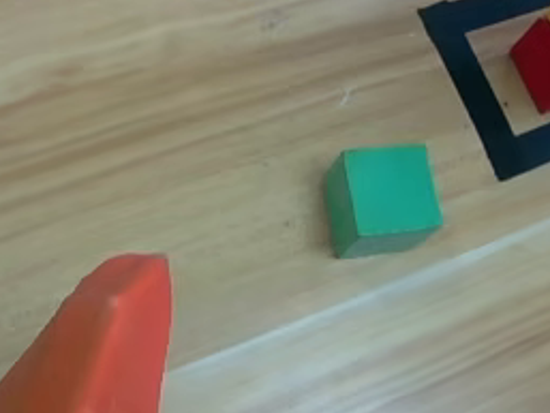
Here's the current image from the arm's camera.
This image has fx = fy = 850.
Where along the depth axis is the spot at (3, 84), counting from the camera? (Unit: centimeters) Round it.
It's 40 cm away.
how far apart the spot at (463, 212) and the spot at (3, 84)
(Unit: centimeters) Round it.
23 cm or so.
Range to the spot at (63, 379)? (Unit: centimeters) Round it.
About 10 cm from the camera.
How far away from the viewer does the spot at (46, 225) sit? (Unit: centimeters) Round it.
Around 38 cm.
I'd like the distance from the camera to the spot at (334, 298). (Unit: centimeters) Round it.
The camera is 39 cm from the spot at (334, 298).
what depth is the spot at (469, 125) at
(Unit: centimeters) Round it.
I'd estimate 43 cm.
